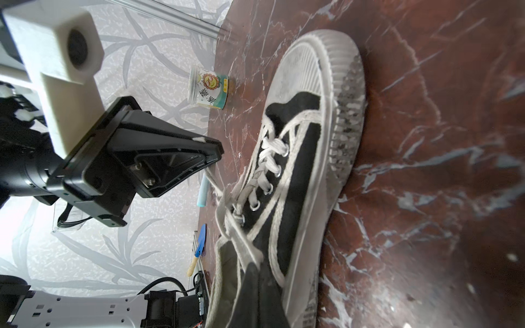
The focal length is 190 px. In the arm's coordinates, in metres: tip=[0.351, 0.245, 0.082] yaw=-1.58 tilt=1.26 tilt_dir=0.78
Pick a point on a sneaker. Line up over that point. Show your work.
Sneaker: pixel (272, 215)
Where the gripper would land: (352, 258)
Error right in the picture ~ -0.016 m
Error up in the picture ~ 0.026 m
Picture right, in the arm's axes = (cos(yaw), sin(yaw)) = (cos(-1.58), sin(-1.58)) = (-0.009, -1.000)
Picture up, in the arm's axes = (-sin(yaw), cos(yaw)) = (1.000, -0.009)
Move = error right * picture right + error up * picture up = -0.016 * (-0.009, -1.000) + 0.026 * (1.000, -0.009) = (0.026, 0.016) m
Goal = tip + move = (0.351, 0.245) + (0.026, 0.016) = (0.377, 0.261) m
Distance to move = sqrt(0.026**2 + 0.016**2) = 0.031 m
Already lined up (within 0.02 m)? 0.031 >= 0.02, so no
